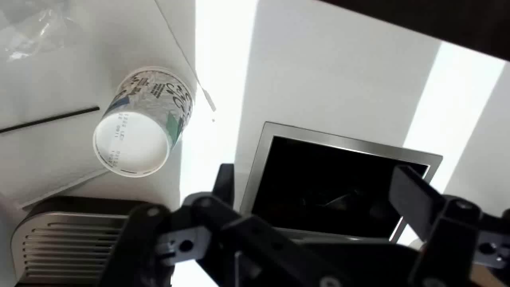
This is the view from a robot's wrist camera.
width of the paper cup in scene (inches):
2.5
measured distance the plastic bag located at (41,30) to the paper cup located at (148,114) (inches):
7.2
